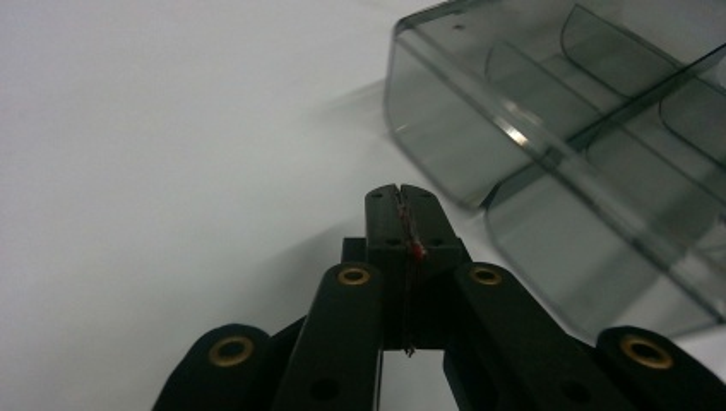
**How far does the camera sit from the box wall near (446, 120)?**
About 13.4 centimeters

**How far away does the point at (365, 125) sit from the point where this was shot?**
About 17.1 centimeters

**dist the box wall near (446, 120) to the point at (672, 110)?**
About 12.9 centimeters

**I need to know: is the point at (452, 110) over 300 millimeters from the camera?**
No

